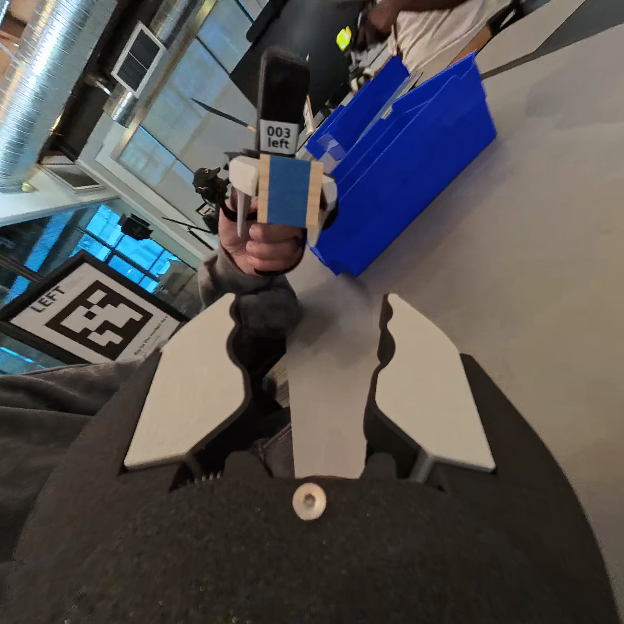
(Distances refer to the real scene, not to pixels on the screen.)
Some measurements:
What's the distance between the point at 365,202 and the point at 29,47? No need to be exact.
3.7 meters

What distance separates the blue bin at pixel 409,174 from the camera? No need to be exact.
0.4 meters

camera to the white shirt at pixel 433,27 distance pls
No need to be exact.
1.0 meters

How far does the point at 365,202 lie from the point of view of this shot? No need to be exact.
0.4 meters

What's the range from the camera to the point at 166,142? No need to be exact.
4.4 meters

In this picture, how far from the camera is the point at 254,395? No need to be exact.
0.5 meters

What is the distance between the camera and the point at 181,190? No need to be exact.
4.8 meters

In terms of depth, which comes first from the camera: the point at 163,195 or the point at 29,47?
The point at 29,47

